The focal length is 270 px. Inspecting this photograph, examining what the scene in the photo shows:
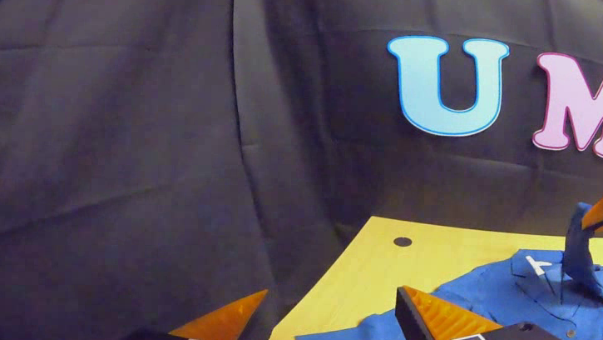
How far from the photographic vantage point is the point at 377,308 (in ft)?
1.428

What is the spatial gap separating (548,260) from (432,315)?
661mm

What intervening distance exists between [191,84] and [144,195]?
1.106ft

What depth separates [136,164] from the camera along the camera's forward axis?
536 millimetres

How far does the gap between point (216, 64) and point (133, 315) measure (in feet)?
2.563

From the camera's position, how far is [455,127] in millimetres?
606

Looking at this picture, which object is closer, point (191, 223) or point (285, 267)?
point (191, 223)

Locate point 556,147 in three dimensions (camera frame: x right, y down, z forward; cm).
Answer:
(68.5, -7.8, 46.8)

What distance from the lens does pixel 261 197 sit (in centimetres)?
81.1

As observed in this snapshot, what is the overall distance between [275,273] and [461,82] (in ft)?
2.946

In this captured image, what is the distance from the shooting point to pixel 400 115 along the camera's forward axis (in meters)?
0.669

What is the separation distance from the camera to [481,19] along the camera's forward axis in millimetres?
460

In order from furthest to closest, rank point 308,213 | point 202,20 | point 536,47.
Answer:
point 308,213 > point 202,20 > point 536,47

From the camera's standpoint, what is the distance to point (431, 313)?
9.8 cm

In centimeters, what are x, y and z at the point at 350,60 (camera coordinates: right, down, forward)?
(12.7, -34.3, 66.6)

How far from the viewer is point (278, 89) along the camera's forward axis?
0.758 m

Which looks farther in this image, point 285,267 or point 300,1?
point 285,267
